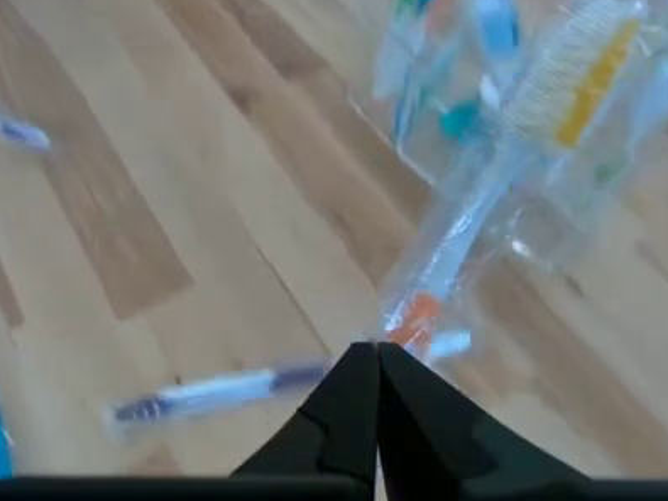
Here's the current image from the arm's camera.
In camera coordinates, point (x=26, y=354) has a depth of 286 millimetres.
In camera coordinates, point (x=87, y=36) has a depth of 419 millimetres.
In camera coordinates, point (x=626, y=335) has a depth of 315 millimetres.
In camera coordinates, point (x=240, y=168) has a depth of 361 millimetres.
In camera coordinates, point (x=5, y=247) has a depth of 319 millimetres.
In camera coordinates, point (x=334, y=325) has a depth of 307 millimetres.
